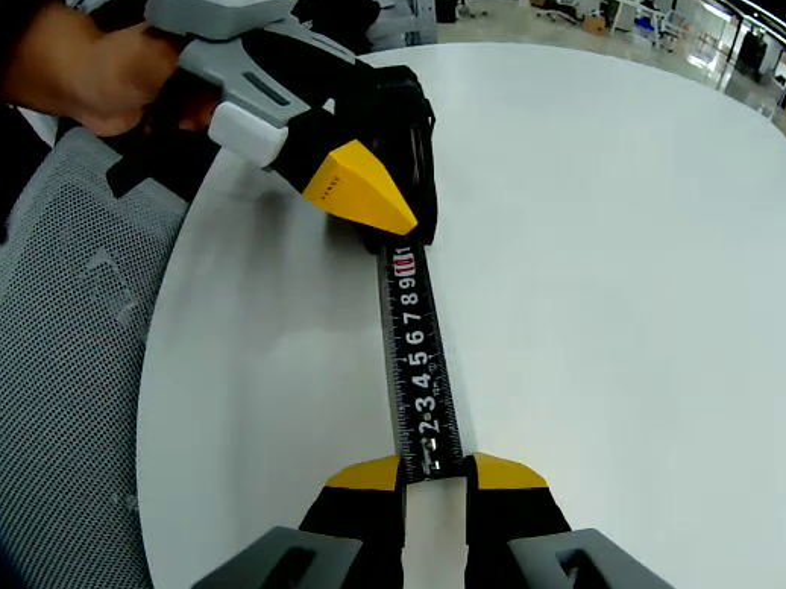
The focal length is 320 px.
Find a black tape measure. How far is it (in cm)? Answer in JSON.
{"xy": [431, 456], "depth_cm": 10.4}
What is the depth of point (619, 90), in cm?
26.3
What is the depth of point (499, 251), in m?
0.17
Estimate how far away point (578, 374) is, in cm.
13.6
